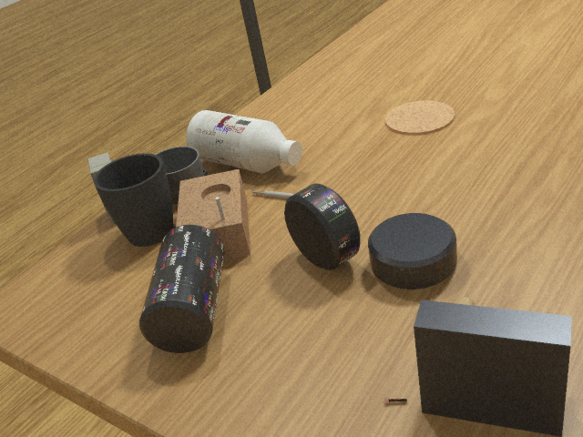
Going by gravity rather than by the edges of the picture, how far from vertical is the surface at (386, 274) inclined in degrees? 0°
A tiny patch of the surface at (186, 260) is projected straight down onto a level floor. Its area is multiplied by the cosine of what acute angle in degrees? 18°
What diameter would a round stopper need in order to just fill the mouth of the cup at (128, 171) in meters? 0.07 m
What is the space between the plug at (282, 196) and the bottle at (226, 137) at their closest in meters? 0.03 m
